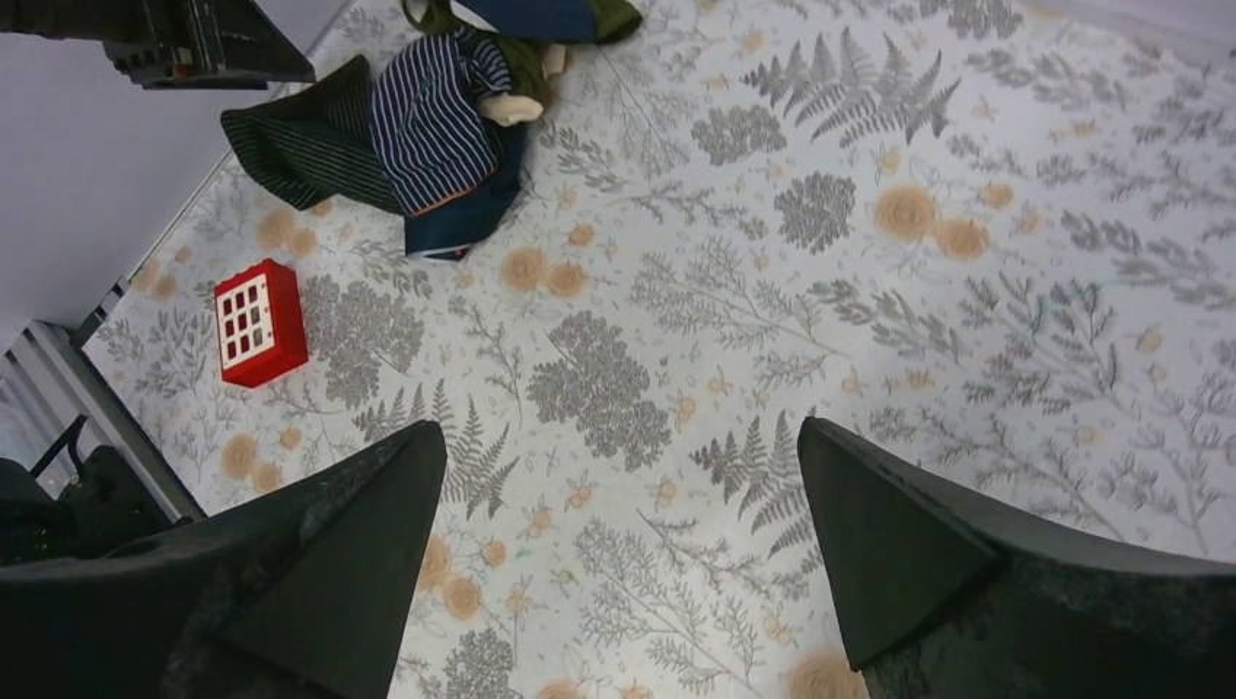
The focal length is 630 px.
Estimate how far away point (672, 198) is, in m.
0.489
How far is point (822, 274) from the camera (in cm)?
43.9
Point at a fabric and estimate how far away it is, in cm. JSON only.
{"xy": [448, 72], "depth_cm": 46.8}
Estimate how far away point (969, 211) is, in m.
0.421
